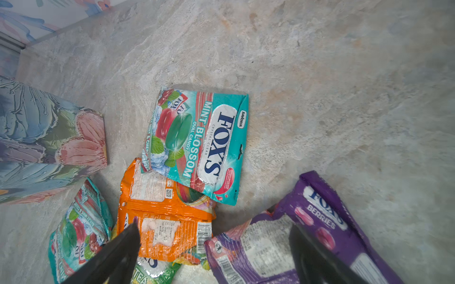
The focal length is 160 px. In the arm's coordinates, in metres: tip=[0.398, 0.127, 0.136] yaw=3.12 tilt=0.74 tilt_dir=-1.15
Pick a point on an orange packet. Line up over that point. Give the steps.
Orange packet: pixel (173, 211)
Spot straight below the gripper: (247, 201)
Offset right in the picture ≈ -0.092 m
Offset up in the picture ≈ -0.012 m
Picture right, in the arm's axes = (cos(yaw), sin(yaw)) = (cos(3.12), sin(3.12)) = (-1.000, 0.022)
Picture up, in the arm's axes = (-sin(yaw), cos(yaw)) = (-0.022, -1.000)
Move = offset right × picture right + offset up × picture up = -0.092 × (-1.000, 0.022) + (-0.012) × (-0.022, -1.000) = (0.092, 0.010) m
Goal = tip + move = (0.398, 0.127) + (0.092, 0.010) = (0.490, 0.137) m
Length of the move = √(0.092² + 0.010²) = 0.093 m
Lined up to begin with (within 0.02 m)? 0.093 ≥ 0.02, so no
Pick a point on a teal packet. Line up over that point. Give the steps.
Teal packet: pixel (193, 150)
Spot straight below the gripper: (247, 201)
Offset right in the picture ≈ -0.059 m
Offset up in the picture ≈ 0.061 m
Picture right, in the arm's axes = (cos(yaw), sin(yaw)) = (cos(3.12), sin(3.12)) = (-1.000, 0.022)
Picture up, in the arm's axes = (-sin(yaw), cos(yaw)) = (-0.022, -1.000)
Move = offset right × picture right + offset up × picture up = -0.059 × (-1.000, 0.022) + 0.061 × (-0.022, -1.000) = (0.058, -0.062) m
Goal = tip + move = (0.398, 0.127) + (0.058, -0.062) = (0.456, 0.065) m
Length of the move = √(0.058² + (-0.062)²) = 0.085 m
Lined up to begin with (within 0.02 m)? 0.085 ≥ 0.02, so no
